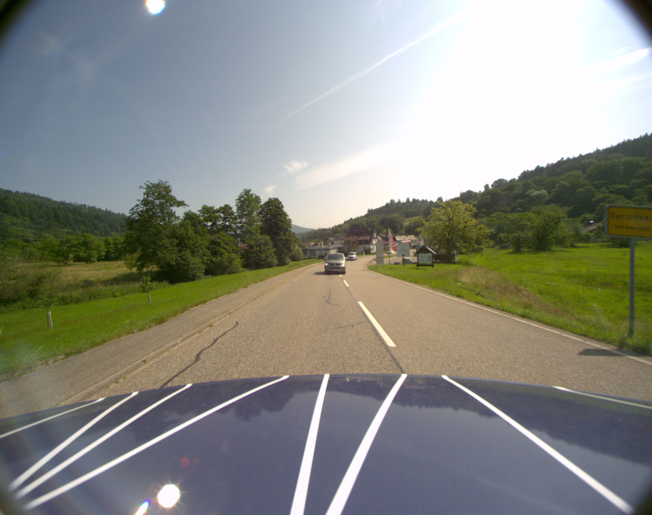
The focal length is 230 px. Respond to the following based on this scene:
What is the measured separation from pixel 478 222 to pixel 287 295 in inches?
1412

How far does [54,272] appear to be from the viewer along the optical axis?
26261 millimetres

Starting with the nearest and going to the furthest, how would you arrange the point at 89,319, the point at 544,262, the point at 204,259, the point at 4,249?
the point at 89,319
the point at 4,249
the point at 544,262
the point at 204,259

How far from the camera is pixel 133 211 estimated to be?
35.9 m

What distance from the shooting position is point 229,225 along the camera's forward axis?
57.9 metres

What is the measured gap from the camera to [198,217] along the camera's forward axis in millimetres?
51623

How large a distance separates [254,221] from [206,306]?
54466 millimetres

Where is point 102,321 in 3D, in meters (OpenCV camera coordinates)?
(-14.55, 3.98, 14.79)

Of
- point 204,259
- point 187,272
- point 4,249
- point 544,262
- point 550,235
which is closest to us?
point 4,249

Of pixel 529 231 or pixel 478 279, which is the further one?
pixel 529 231

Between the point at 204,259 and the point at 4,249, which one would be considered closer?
the point at 4,249

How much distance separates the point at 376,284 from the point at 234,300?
26.1ft

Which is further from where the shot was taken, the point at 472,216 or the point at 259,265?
the point at 259,265

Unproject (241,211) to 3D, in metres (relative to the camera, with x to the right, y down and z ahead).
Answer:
(-24.67, -13.92, 66.03)

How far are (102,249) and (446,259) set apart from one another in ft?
340

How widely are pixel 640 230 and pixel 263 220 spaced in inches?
2800

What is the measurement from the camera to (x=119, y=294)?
95.5 feet

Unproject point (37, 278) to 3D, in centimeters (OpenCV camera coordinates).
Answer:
(-3211, 203, 2533)

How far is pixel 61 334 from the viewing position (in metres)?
12.4

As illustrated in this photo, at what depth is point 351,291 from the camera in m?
11.1

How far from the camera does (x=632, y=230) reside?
4548 millimetres

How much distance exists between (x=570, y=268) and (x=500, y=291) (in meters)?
27.3

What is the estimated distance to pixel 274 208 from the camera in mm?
67343
